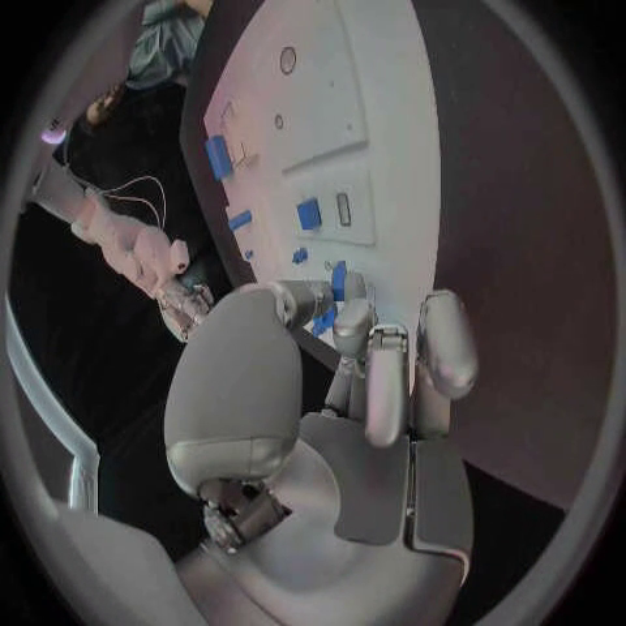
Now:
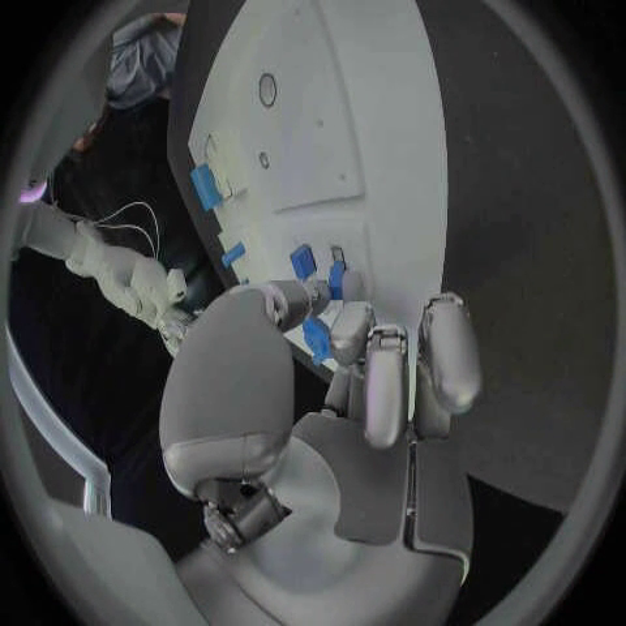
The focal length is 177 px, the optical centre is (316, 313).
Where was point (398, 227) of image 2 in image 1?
[398, 171]
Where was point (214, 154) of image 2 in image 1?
[231, 121]
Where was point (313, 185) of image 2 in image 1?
[323, 138]
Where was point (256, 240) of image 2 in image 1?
[263, 205]
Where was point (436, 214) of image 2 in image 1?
[431, 156]
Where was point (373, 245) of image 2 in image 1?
[376, 192]
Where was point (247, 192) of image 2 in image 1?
[259, 156]
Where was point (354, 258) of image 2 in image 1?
[358, 206]
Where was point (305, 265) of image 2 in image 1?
[311, 217]
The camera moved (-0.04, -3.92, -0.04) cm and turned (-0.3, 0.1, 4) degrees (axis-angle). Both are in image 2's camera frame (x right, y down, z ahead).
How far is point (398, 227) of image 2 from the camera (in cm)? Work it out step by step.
Same point in image 1: (398, 171)
Lens distortion: too large to triangulate
Depth by eye ≈ 9.9 cm
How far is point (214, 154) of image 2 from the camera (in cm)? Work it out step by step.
Same point in image 1: (231, 121)
Lens distortion: too large to triangulate
Depth by eye ≈ 15.7 cm
